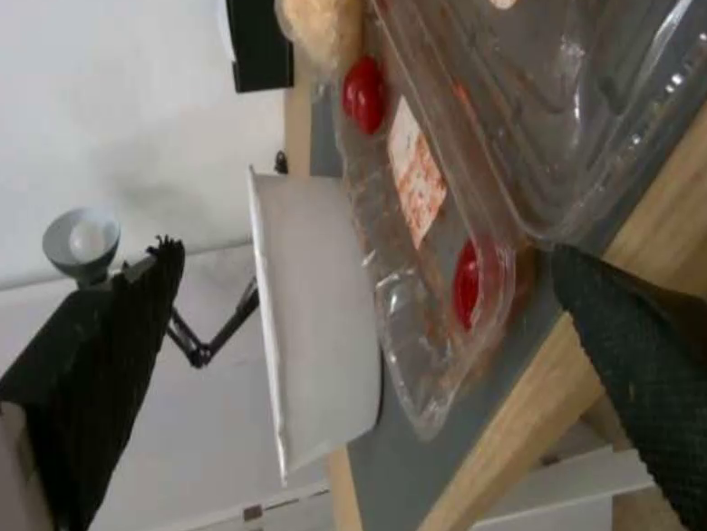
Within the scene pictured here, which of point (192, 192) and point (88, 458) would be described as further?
point (192, 192)

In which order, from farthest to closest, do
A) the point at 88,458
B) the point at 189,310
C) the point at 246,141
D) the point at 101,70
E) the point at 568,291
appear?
the point at 189,310, the point at 246,141, the point at 101,70, the point at 568,291, the point at 88,458

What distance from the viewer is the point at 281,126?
950 mm

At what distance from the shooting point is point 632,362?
95mm

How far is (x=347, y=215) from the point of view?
0.384m

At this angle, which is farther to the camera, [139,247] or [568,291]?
[139,247]

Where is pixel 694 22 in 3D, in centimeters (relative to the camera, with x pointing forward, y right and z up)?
(10.4, 7.8, 4.2)

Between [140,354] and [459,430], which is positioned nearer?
[140,354]

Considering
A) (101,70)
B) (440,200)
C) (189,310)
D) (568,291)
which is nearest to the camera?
(568,291)

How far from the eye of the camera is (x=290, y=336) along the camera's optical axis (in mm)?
331

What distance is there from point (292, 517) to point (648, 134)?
1097 millimetres

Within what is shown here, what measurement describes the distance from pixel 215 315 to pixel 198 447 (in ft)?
0.844

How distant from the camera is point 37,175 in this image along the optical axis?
84.8cm

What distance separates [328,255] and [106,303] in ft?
0.890

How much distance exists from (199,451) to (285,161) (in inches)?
23.67

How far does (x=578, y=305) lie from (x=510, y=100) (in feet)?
0.261

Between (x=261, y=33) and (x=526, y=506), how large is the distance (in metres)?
1.038

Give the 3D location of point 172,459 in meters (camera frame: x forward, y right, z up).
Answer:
(1.098, -0.458, -0.367)

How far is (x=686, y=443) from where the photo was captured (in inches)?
3.20

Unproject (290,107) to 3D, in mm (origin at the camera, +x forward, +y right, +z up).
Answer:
(813, -118, 221)

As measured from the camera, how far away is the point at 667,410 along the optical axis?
8.6cm

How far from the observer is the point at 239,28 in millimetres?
668

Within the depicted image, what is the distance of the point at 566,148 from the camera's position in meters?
0.148
